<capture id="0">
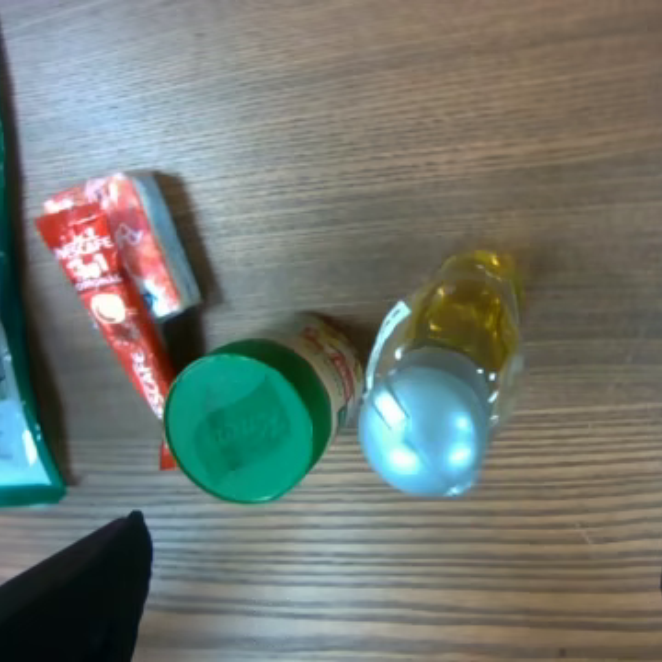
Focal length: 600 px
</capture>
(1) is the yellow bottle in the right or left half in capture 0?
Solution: right
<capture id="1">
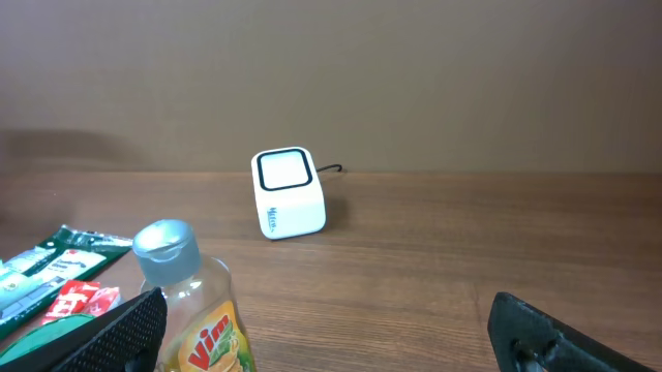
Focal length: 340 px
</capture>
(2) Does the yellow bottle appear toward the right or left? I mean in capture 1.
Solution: left
